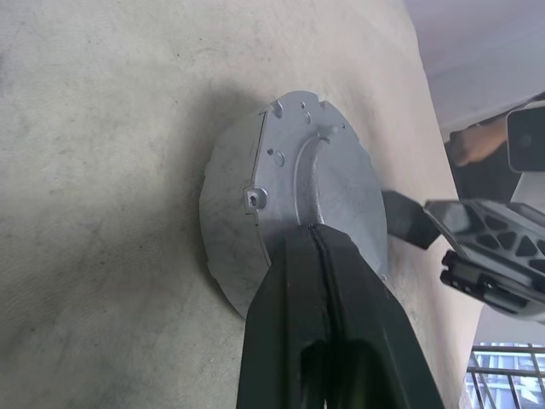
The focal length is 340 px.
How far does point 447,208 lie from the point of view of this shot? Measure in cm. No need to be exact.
14 centimeters
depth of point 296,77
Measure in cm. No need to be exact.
20 centimeters
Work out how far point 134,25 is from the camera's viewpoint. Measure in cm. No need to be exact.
11 centimeters
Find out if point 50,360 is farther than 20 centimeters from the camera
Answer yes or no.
no
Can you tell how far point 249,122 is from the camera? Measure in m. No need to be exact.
0.11 meters
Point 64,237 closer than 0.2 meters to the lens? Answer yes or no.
yes
